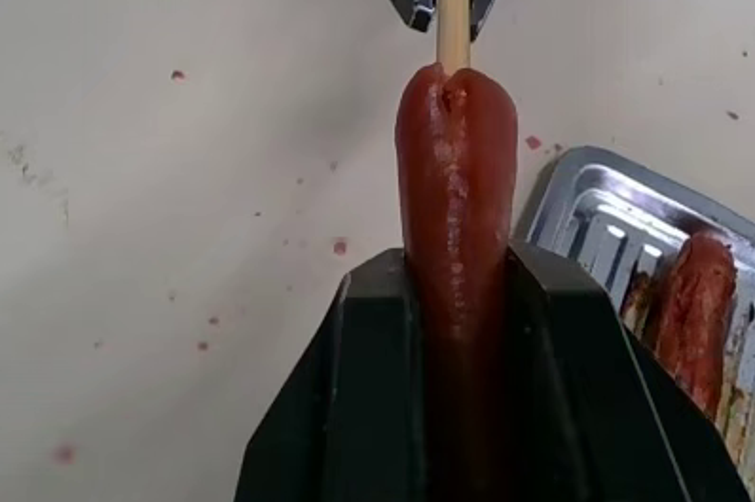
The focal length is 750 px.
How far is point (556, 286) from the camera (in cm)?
7.7
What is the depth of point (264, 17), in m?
0.238
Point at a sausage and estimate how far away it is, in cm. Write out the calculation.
Location: (695, 302)
Edges: (661, 320), (724, 328)
Span in pixels = √((724 − 661)² + (328 − 320)²) = 64 px
Physical span ≈ 1.6 cm
Depth = focal length × physical span ÷ span in pixels = 750 × 1.6 ÷ 64 = 18.8 cm
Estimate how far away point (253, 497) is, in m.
0.061
